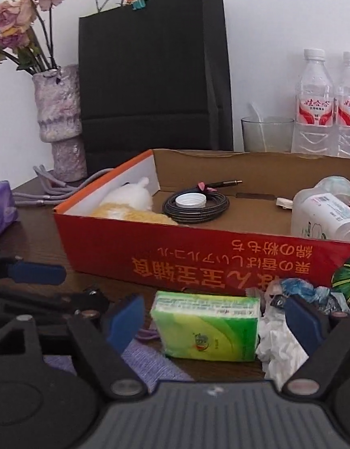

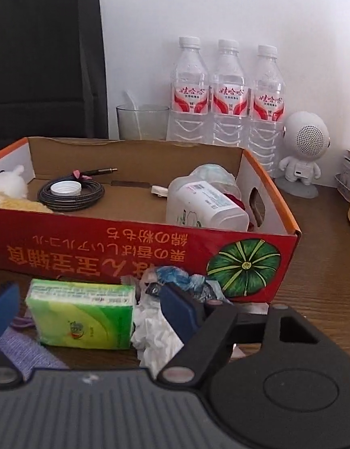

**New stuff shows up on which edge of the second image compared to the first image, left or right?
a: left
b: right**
b

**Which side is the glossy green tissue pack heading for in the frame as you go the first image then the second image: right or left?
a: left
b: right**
a

